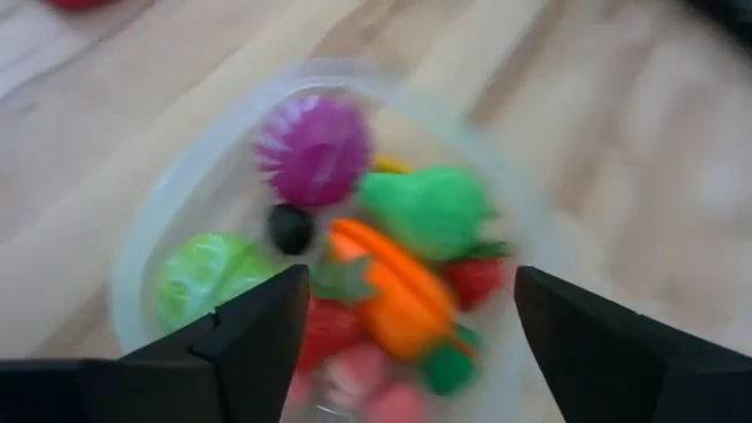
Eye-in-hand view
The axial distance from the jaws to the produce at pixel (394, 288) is 4.7cm.
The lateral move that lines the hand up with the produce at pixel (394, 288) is 0.4cm left.
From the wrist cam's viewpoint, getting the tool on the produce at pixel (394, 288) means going down.
